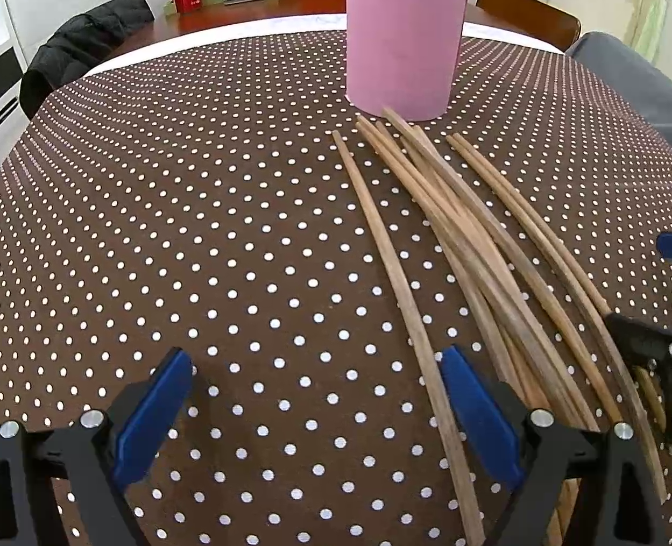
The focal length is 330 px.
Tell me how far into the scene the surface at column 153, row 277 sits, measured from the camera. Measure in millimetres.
142 millimetres
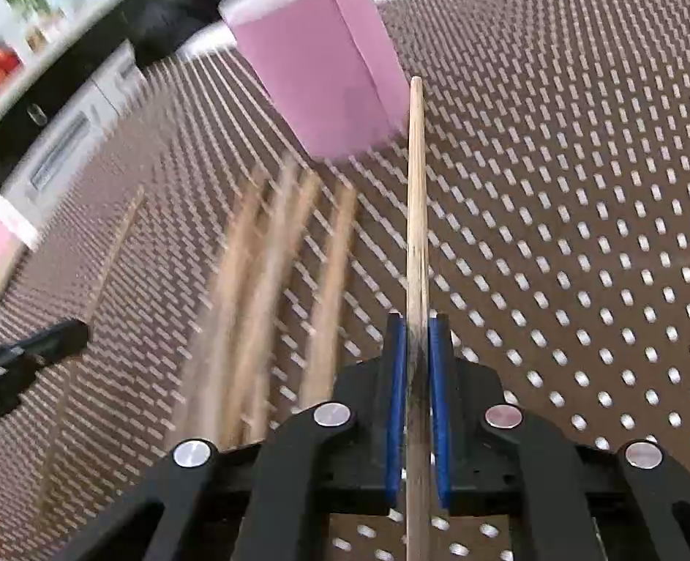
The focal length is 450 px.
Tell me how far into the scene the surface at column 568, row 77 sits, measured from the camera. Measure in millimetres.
222 millimetres
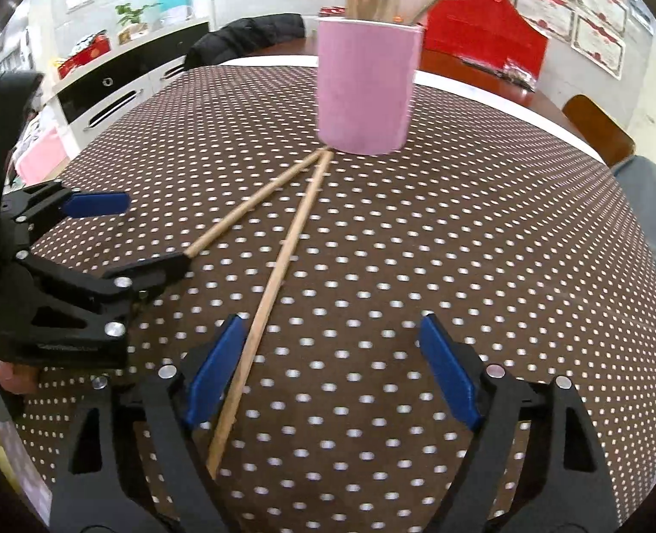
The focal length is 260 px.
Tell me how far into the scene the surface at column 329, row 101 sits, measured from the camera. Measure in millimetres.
176 millimetres
